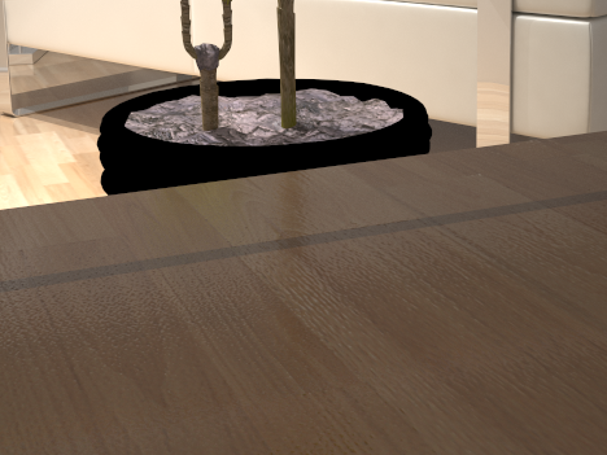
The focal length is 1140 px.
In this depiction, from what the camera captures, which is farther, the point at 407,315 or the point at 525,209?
the point at 525,209

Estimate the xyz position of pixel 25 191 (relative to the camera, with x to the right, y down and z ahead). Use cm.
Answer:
(-54, -7, 218)

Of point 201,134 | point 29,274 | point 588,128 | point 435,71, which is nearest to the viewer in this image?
point 29,274

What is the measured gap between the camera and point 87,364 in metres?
0.41

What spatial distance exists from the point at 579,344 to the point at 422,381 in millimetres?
65

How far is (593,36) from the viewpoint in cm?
163

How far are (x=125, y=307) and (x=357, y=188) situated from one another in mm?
185

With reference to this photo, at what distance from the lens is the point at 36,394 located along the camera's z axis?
1.27 feet

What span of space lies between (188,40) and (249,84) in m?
0.23

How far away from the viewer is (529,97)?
1.73 m

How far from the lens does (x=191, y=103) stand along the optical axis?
138 cm

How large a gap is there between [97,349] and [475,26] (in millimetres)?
1429

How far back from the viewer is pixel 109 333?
1.42ft

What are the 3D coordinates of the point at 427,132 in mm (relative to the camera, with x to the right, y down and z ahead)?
(136, -105, 1253)

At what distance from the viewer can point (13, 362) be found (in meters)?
0.41

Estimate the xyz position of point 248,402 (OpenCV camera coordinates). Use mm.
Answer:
(-18, 56, 380)

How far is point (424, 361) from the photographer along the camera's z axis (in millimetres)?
406

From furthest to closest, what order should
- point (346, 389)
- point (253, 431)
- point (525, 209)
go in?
point (525, 209) > point (346, 389) > point (253, 431)

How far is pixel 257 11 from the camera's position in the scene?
6.85ft

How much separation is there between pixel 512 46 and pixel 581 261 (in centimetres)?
128

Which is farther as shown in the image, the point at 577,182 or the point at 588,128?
the point at 588,128

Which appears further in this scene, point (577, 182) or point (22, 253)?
point (577, 182)

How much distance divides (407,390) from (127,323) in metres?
0.12
